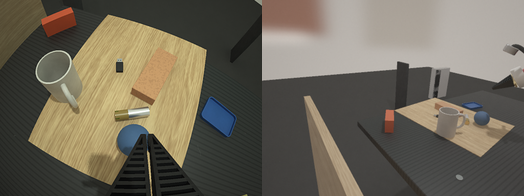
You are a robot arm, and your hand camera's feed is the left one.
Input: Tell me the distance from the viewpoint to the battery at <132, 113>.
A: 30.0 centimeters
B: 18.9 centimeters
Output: A
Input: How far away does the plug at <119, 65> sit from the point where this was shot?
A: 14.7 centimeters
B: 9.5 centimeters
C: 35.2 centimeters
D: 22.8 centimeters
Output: C
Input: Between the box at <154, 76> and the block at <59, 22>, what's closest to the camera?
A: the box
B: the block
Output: A
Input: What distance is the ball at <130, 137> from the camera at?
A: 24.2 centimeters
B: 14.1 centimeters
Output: A
